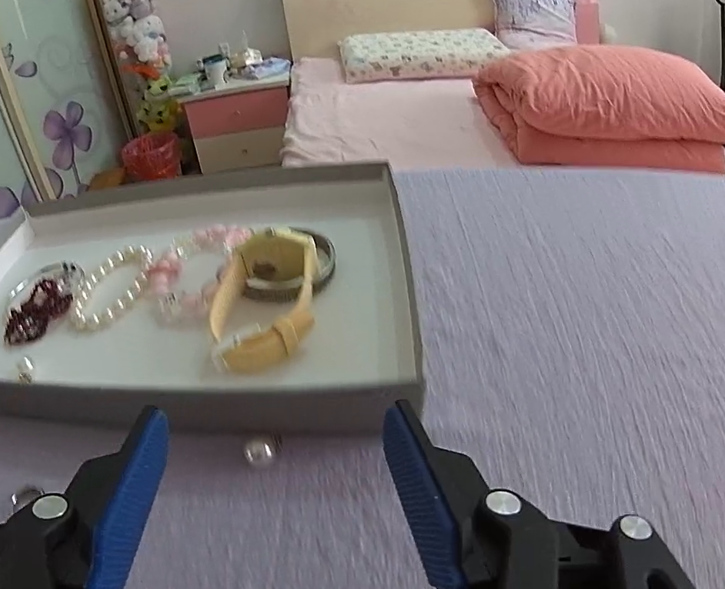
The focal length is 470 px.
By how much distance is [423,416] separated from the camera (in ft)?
0.684

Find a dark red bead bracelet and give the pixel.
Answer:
(36, 312)

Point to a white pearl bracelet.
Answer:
[113,289]

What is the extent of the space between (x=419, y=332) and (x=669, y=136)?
3.703ft

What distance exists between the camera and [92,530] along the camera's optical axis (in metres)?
0.063

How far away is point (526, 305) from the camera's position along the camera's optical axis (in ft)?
0.859

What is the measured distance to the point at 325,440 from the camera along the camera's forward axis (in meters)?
0.201

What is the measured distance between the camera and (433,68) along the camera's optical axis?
1.581 meters

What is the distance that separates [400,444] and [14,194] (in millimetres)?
1659

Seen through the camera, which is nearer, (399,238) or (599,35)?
(399,238)

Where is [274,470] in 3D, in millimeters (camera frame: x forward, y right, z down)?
(190, -36, 75)

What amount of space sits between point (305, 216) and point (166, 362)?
0.497 feet

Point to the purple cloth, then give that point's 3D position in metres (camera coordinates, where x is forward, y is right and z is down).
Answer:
(663, 409), at (0.198, 0.154, 0.055)

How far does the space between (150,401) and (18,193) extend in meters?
1.556

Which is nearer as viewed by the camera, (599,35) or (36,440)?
(36,440)

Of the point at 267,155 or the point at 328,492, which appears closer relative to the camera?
the point at 328,492

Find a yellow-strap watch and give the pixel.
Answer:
[267, 316]

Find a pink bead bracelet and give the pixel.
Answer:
(186,274)

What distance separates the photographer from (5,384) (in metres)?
0.183

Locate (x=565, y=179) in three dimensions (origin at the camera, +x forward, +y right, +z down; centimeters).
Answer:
(38.0, 18.0, -9.7)

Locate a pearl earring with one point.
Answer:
(26, 370)

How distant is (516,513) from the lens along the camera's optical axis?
0.075 meters

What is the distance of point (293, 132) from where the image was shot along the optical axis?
1318 millimetres
